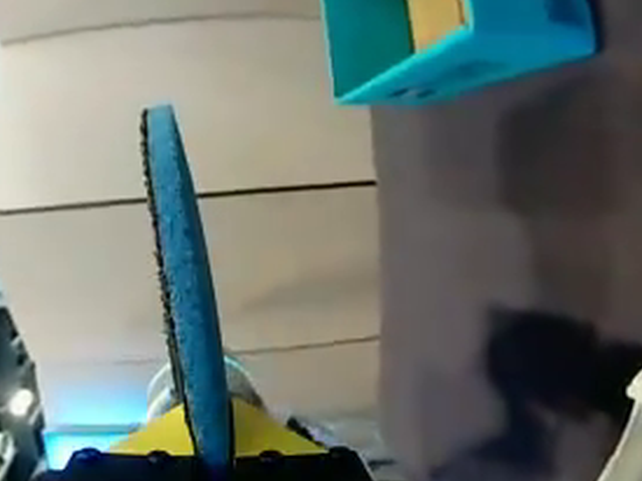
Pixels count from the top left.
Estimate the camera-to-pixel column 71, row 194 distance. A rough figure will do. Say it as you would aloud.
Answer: One hundred forty-six centimetres
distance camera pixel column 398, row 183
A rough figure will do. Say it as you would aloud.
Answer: Eighty-four centimetres
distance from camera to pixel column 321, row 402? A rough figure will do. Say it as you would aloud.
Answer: Two hundred nineteen centimetres
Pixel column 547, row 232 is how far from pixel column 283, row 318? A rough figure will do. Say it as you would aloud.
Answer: One hundred fifty-four centimetres
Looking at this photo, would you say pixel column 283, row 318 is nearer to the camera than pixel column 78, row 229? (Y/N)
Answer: N
